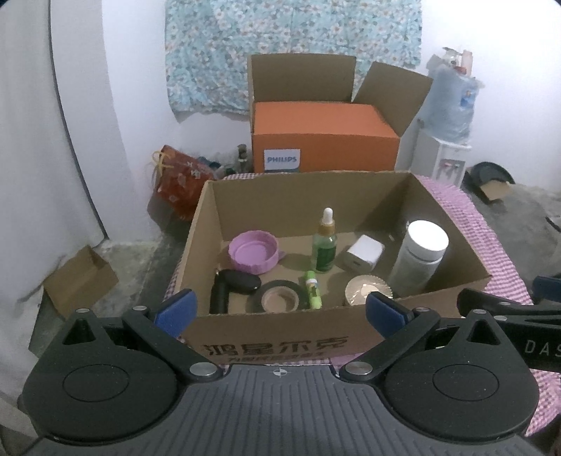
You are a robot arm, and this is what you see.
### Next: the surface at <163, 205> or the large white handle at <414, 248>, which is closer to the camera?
This photo doesn't show any large white handle.

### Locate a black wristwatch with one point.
The camera can't see the black wristwatch from here.

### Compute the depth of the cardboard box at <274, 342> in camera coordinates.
roughly 22.9 cm

